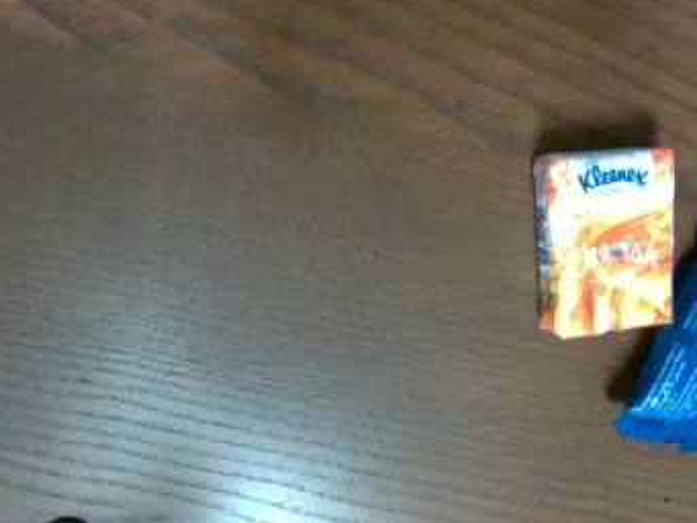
Would the orange pack get closer to the centre if the camera's view shifted left? Answer: no
Hooking the orange pack and towing it leftward across the picture would take it which way, away from the centre or toward the centre? Answer: toward the centre
